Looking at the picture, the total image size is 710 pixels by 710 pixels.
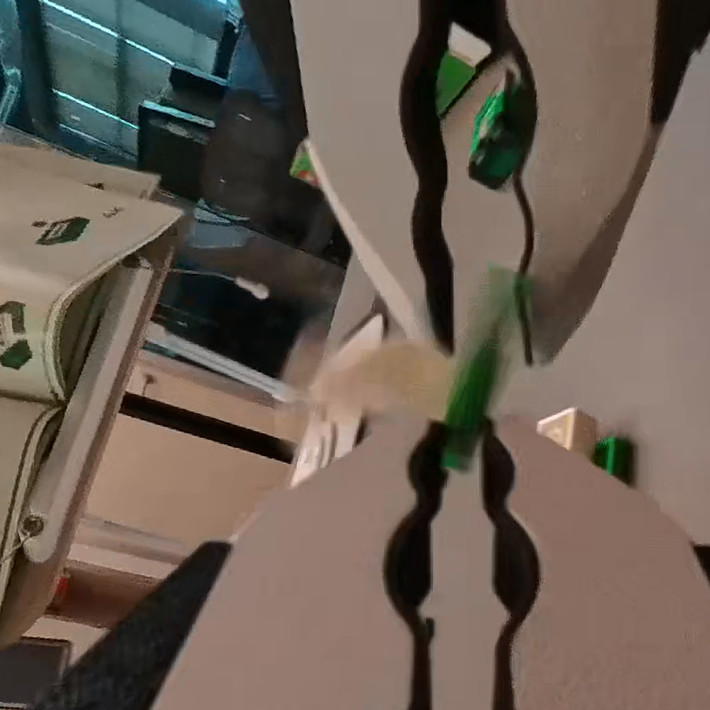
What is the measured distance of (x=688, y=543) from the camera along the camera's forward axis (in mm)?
88

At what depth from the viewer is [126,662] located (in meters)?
0.08

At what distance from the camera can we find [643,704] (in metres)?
0.07

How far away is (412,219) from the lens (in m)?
0.16

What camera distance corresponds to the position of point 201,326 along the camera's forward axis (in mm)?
4253

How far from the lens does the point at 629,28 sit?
0.13 metres

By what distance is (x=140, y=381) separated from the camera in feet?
13.11
